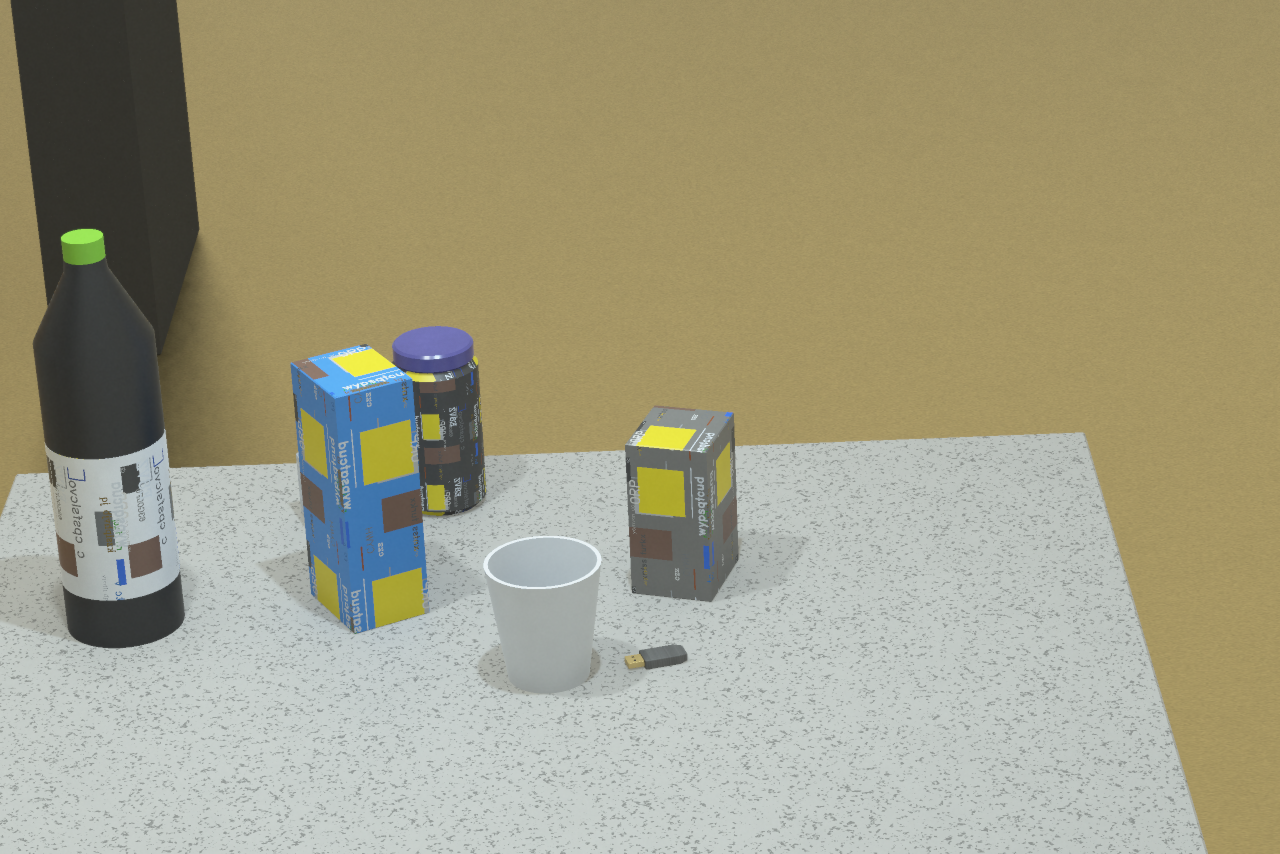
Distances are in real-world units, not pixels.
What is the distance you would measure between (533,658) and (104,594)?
333mm

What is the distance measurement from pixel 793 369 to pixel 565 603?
2.34m

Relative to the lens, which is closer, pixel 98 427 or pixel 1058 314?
pixel 98 427

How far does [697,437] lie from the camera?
2.57 metres

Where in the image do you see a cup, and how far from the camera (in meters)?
[545, 609], 2.437 meters

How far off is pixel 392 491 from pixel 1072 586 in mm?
515

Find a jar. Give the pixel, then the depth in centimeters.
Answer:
[445, 416], 270.9 centimeters

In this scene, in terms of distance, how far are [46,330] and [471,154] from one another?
10.308 feet

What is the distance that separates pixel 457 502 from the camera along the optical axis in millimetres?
2741

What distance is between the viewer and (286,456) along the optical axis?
456.7 centimetres

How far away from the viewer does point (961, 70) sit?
5884mm

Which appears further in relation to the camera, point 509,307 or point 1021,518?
point 509,307

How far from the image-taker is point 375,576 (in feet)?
8.41

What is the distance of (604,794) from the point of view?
92.32 inches

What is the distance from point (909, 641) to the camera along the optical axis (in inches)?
99.45

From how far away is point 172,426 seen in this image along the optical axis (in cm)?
467.0

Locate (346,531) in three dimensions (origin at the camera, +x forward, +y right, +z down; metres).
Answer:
(2.536, -0.215, 0.077)

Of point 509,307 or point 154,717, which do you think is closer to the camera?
point 154,717

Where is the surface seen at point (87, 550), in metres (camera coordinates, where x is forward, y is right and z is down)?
(2.536, -0.405, 0.091)
